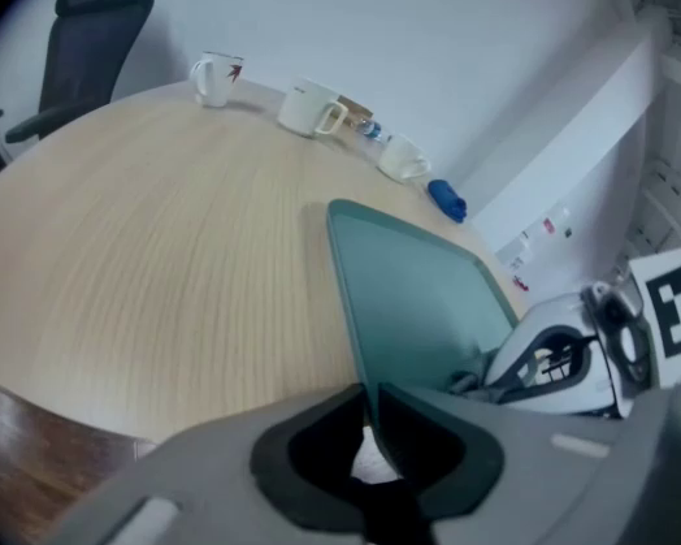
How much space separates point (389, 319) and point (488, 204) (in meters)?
1.123

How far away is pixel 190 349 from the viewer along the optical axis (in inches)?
3.09

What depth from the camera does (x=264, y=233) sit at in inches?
5.78

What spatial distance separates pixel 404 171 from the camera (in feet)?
1.294

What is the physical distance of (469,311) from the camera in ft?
0.703

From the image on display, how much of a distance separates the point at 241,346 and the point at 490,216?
128.7 cm

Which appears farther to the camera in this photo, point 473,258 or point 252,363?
point 473,258

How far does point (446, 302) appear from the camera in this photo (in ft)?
0.657

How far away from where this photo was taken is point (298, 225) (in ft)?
0.558

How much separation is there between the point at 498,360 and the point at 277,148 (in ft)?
1.152

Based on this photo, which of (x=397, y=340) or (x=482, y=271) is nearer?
(x=397, y=340)

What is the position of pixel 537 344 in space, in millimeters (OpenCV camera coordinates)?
(148, 51, 100)

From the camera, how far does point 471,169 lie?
95.6cm

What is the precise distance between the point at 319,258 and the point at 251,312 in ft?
0.230

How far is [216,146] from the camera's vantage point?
0.193m

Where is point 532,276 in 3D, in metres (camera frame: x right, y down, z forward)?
(2.150, -0.001, 1.629)

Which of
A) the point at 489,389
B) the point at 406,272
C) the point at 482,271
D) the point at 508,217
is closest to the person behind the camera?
the point at 489,389

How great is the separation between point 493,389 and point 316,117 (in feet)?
1.463

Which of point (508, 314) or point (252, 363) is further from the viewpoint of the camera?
point (508, 314)

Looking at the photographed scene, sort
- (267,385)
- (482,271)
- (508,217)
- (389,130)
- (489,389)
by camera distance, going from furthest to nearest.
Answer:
(508,217) → (389,130) → (482,271) → (489,389) → (267,385)

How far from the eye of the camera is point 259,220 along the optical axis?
0.152m

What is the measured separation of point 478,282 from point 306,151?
1.175ft

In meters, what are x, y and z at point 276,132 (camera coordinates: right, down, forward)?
(-0.112, -0.240, 0.295)
